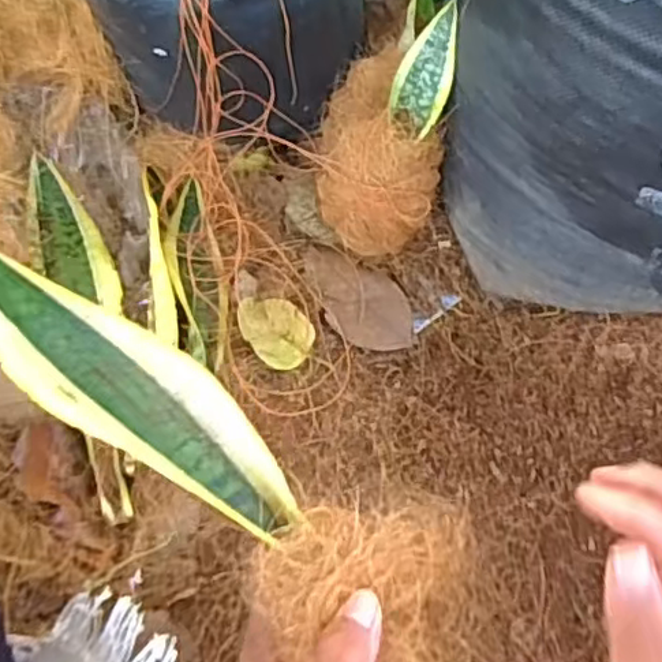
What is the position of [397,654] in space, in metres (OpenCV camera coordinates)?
(0.029, 0.134, 0.368)

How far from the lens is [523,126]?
1.681 feet

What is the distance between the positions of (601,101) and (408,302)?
236 mm

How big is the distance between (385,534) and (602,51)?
0.294 metres

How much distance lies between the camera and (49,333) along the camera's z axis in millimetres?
388

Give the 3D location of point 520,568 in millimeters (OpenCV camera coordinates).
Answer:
(133, 159, 584)

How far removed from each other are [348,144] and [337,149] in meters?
0.010

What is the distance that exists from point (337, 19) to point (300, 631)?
43.5 centimetres

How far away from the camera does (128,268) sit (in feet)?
2.039

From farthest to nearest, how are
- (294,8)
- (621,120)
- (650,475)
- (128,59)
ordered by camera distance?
(128,59), (294,8), (621,120), (650,475)

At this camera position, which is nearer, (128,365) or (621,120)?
(128,365)

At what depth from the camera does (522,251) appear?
1.938 ft

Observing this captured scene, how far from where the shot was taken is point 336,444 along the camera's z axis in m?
0.591

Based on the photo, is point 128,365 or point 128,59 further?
point 128,59

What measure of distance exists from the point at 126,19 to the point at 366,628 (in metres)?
0.420

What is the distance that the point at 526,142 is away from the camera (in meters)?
0.521

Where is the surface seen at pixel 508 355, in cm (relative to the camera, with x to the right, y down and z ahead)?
(13.5, 1.4, 60.1)

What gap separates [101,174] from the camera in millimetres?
648

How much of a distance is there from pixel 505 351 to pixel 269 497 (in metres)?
0.279

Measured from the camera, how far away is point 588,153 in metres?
0.491

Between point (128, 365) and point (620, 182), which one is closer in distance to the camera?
point (128, 365)

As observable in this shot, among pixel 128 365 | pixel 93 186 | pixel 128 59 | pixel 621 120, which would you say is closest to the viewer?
pixel 128 365

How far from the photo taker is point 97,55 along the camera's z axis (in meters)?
0.595
